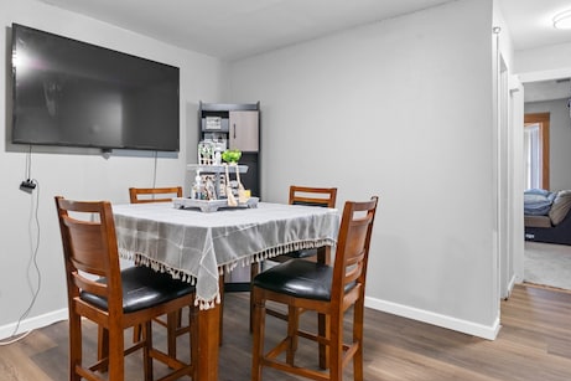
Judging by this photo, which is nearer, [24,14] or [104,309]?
[104,309]

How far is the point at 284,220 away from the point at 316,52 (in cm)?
232

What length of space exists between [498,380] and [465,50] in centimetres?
213

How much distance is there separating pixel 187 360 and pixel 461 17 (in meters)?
3.01

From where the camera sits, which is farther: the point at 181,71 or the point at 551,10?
the point at 181,71

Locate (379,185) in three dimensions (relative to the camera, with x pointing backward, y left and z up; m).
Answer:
(-3.23, -0.78, 0.05)

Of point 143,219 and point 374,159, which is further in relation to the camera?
point 374,159

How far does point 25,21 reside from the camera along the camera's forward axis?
248 centimetres

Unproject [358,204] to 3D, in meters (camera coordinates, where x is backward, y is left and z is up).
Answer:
(-1.63, -0.31, -0.06)

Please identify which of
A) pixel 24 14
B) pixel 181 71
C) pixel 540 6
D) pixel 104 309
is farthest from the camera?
pixel 181 71

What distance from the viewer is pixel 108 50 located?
2888 mm

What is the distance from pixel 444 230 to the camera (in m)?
2.95

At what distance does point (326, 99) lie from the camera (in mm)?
3490

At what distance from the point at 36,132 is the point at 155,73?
3.88ft

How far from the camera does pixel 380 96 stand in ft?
10.4

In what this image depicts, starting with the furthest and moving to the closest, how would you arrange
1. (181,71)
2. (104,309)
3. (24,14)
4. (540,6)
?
(181,71) → (540,6) → (24,14) → (104,309)

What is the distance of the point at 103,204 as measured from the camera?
4.32ft

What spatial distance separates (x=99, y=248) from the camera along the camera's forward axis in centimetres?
140

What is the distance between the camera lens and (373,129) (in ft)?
10.6

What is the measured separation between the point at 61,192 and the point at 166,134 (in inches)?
42.1

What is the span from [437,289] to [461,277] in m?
0.20

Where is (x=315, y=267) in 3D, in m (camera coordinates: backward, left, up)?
(-2.00, -0.15, -0.40)

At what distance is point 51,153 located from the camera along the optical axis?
2667mm
